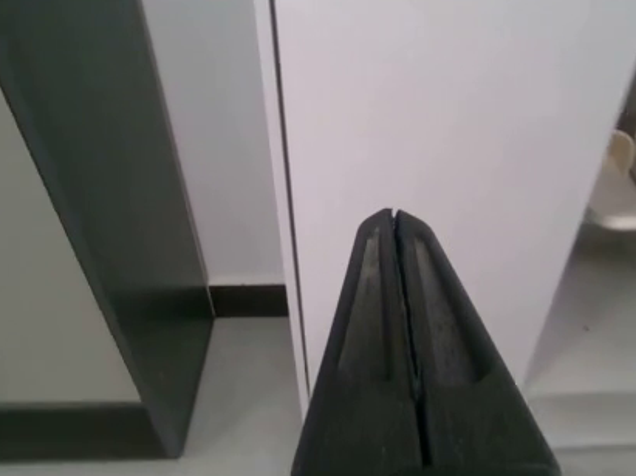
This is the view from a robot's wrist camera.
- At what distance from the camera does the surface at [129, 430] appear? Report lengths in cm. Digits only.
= 67.2
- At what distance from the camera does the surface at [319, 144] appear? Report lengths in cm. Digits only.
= 39.0
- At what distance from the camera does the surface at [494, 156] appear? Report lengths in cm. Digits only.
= 39.1
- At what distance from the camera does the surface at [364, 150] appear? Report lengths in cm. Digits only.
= 39.3
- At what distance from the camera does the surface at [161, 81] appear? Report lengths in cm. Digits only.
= 65.4
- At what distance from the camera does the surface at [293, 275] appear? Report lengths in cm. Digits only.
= 47.3
